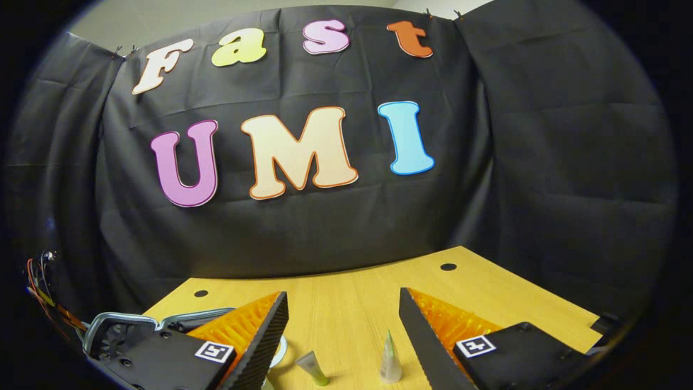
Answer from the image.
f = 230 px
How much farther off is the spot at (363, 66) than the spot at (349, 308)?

Around 20.8 centimeters.

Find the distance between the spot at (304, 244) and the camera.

Around 74.3 centimeters.

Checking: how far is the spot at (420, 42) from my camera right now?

Around 78.7 centimeters.

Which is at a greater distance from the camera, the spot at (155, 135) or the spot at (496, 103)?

The spot at (496, 103).

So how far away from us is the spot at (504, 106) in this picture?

Around 73.2 centimeters.

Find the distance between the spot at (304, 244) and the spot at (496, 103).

Around 105.1 centimeters.

